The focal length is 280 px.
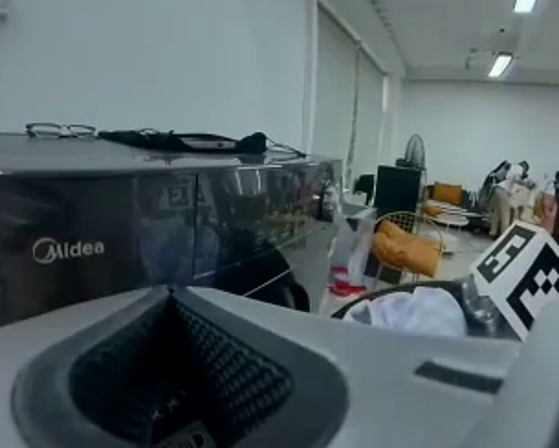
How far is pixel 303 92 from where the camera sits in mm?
1906

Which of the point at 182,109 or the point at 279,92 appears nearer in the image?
the point at 182,109

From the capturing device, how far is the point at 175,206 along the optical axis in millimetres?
200

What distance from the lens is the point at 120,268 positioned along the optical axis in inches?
6.80

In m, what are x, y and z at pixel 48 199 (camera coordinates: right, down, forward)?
(-0.126, -0.008, 0.119)

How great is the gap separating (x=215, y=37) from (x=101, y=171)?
1.246 m

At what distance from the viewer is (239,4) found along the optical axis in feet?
3.765

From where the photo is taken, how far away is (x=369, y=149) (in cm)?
435.1

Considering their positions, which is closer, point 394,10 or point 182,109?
point 182,109

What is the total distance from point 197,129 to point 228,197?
101.1 centimetres

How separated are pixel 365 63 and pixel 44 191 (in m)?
4.270

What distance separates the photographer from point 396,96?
15.576 feet

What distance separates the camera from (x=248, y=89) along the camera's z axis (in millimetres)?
1368

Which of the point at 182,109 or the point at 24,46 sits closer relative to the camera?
the point at 24,46

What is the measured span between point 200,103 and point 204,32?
1.093 ft

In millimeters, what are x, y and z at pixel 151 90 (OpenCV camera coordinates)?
(-456, -495, 875)

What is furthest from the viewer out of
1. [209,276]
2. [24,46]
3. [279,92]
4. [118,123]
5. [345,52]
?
[345,52]

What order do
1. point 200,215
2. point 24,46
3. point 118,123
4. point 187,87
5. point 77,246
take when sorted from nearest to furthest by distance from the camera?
point 77,246 → point 200,215 → point 24,46 → point 118,123 → point 187,87

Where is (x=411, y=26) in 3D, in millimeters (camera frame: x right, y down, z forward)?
(1996, -2433, 3290)

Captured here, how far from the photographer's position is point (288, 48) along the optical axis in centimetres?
162.5

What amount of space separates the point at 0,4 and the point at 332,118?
2860mm

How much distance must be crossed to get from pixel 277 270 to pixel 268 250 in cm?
4.3

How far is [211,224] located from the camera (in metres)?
0.239
